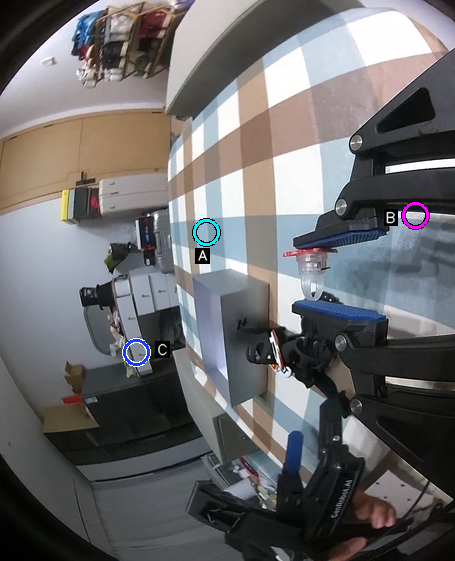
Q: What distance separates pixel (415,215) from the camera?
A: 0.10 metres.
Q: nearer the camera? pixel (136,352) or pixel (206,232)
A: Pixel (206,232).
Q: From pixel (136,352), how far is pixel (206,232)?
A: 1.77 metres.
